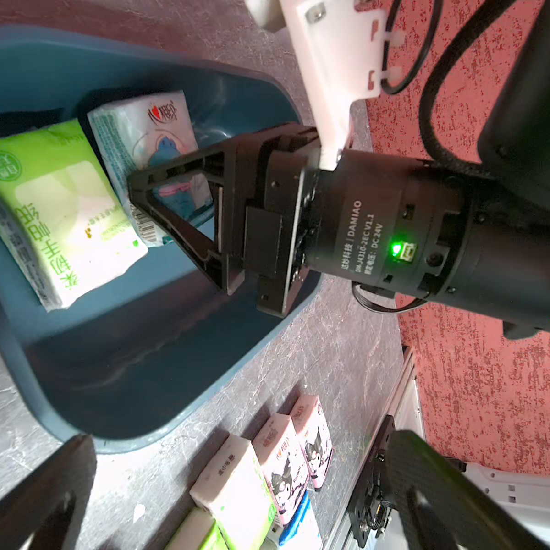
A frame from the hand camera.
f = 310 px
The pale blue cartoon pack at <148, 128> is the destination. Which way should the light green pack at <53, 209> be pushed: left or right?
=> Right.
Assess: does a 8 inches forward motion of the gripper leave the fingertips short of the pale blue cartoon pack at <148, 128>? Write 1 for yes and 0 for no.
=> 0
